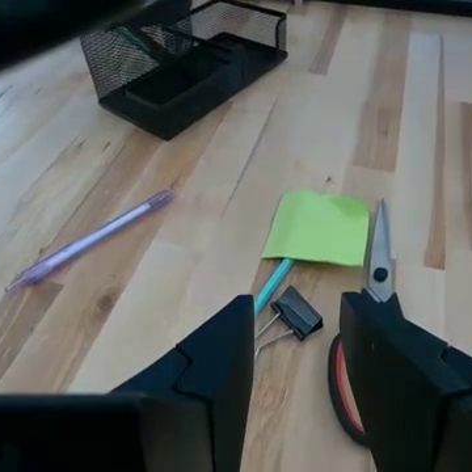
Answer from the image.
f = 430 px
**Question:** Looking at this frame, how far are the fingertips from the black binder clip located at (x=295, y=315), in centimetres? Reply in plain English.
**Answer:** Distance from the fingertips to the black binder clip located at (x=295, y=315): 17.7 cm.

